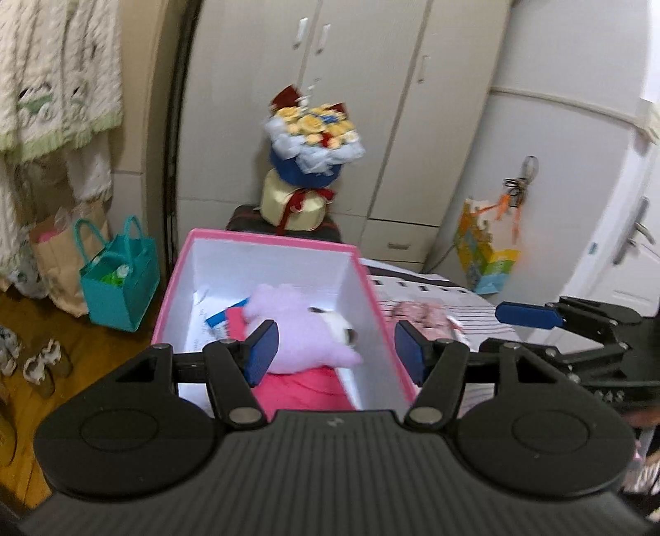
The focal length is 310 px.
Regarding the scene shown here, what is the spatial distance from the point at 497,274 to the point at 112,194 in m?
1.430

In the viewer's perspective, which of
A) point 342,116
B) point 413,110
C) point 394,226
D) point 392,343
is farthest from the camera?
point 394,226

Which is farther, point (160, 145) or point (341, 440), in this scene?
point (160, 145)

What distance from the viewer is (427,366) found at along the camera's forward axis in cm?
10.4

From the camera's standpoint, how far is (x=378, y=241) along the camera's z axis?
1.258 meters

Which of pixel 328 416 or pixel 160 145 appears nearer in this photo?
pixel 328 416

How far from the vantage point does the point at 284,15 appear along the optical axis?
712 millimetres

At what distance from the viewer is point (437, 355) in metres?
0.105

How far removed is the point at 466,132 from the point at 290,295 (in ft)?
3.560

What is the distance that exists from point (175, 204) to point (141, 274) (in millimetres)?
274

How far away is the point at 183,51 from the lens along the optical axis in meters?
0.838

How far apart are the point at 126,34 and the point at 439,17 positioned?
1085 millimetres

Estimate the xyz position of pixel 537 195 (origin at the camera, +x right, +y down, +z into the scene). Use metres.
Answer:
(0.626, -0.182, 0.781)

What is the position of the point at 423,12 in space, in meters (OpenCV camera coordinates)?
(0.306, -0.820, 0.766)

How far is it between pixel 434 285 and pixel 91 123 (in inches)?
42.65

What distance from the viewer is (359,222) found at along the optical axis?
3.881ft

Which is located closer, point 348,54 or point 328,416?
point 328,416

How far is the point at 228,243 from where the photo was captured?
0.357m

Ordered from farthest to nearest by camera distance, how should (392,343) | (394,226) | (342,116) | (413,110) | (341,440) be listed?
(394,226), (413,110), (342,116), (392,343), (341,440)

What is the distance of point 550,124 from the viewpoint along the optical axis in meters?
0.720

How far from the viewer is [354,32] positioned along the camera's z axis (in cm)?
78.3

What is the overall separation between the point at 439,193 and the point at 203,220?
3.009 ft

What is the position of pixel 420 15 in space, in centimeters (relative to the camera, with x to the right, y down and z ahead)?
(29.6, -80.7, 77.3)
